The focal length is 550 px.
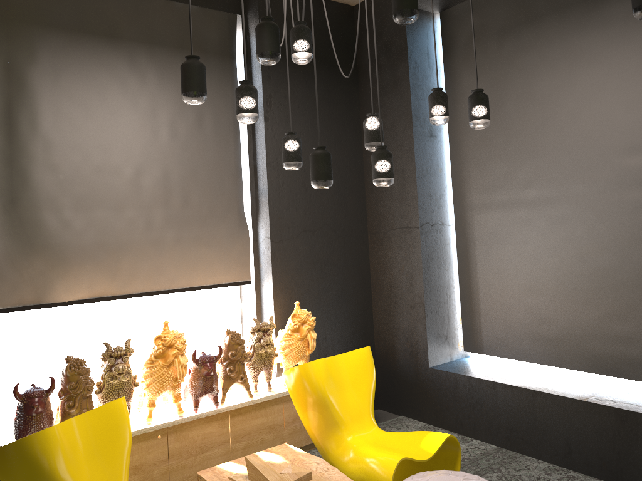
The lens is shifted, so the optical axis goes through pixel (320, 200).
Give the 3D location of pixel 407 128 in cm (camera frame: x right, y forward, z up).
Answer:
(77, 495, 64)

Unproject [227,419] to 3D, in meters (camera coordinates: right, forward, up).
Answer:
(-0.66, 3.93, -1.55)

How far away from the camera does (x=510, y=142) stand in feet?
15.1

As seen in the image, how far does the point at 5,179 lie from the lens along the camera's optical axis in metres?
3.77

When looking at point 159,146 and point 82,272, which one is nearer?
point 82,272

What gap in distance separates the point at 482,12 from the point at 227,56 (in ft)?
7.38

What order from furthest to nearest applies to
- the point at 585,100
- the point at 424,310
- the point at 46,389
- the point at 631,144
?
the point at 424,310
the point at 585,100
the point at 631,144
the point at 46,389

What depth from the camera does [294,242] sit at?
16.0ft

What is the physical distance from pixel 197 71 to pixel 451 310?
10.9 ft

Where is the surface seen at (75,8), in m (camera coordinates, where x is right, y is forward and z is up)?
(-1.82, 4.12, 1.43)

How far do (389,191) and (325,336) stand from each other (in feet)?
4.75

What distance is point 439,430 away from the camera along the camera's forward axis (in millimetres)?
4624

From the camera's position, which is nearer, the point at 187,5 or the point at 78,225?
the point at 78,225

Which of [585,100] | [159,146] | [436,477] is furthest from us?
[159,146]

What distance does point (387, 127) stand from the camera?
203 inches

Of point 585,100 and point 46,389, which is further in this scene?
point 585,100

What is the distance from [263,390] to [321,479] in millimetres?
1203

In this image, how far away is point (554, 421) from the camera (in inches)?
152

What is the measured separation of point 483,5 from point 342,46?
4.40 ft

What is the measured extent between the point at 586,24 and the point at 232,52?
2858 millimetres

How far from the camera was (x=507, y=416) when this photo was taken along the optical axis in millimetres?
4154

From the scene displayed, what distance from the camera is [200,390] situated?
3.79 metres

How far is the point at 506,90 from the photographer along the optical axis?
4.62m
